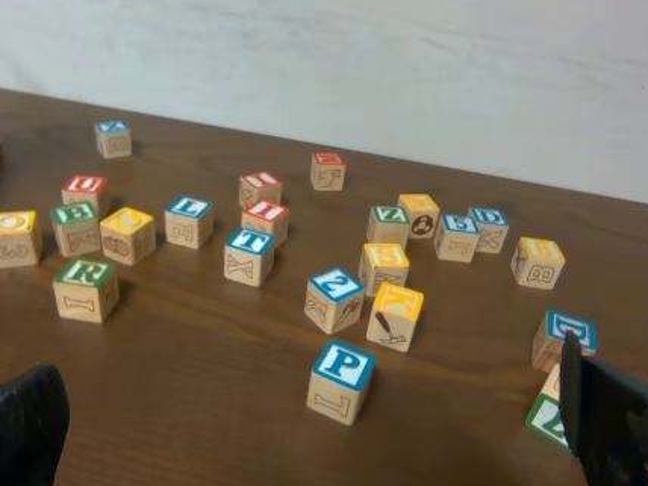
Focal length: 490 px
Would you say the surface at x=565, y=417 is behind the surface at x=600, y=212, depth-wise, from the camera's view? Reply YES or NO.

NO

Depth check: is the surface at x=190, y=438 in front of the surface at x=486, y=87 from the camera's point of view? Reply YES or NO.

YES

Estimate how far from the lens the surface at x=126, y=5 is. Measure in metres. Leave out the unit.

0.575

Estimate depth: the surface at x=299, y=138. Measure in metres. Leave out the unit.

0.627

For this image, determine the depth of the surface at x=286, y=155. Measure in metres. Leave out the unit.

0.585

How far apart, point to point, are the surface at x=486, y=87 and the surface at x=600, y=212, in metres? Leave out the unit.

0.190

